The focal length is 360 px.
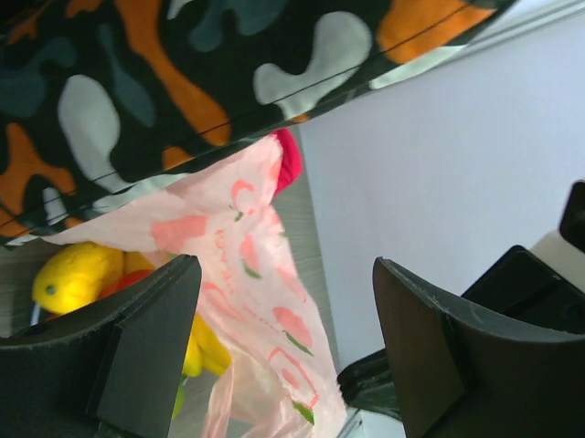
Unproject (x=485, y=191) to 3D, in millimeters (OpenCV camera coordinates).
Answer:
(402, -63, 744)

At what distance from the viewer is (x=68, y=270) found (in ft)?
0.885

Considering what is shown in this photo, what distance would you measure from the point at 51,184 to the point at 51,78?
43 millimetres

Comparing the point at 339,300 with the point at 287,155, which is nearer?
the point at 287,155

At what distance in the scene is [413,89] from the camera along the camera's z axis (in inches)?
32.47

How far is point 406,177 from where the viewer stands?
0.825m

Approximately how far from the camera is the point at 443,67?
31.32 inches

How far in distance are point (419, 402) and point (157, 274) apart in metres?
0.091

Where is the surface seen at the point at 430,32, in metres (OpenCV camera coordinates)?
(0.034, -0.046, 0.087)

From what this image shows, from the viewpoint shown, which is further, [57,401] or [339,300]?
[339,300]

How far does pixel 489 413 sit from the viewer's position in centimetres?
6.8

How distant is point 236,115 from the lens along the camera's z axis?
0.110 metres

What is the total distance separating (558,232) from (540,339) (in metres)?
0.188

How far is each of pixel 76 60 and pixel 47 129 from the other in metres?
0.032

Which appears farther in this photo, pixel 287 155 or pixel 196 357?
pixel 287 155

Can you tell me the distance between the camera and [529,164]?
70.7 centimetres

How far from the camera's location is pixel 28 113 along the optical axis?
147 mm

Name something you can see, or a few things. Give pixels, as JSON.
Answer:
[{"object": "bag", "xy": [264, 301]}]
